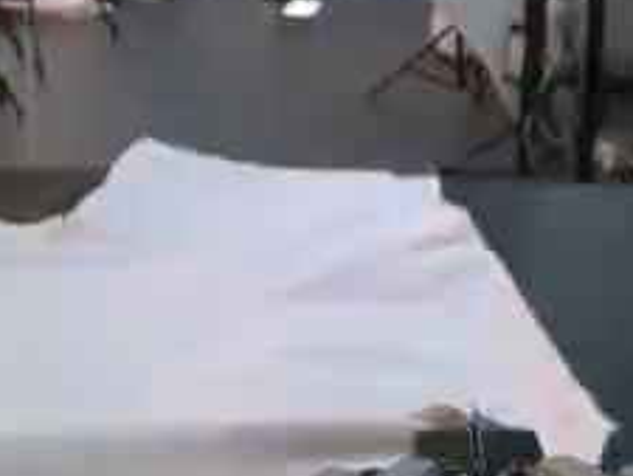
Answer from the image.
Find the distance between the point at (398, 291) and the camera. Use m. Answer: 0.41
Depth of the point at (429, 69) from the viewer in m? Answer: 3.73
Where along the depth axis is the fabric seen at (400, 342), counting from the camera in m? Answer: 0.37
How far is the point at (308, 359) from me, looking through this camera in m? Answer: 0.36
How far off is the point at (18, 85) from whoever took this picture in m? Answer: 3.76
Is the point at (533, 63) or the point at (341, 43) the nearer one? Answer: point at (533, 63)
Looking at this photo, what's the depth of the point at (566, 384) in m? Answer: 0.34
Please give distance of the fabric seen at (400, 342) from the point at (398, 291). Use m. Answer: 0.04
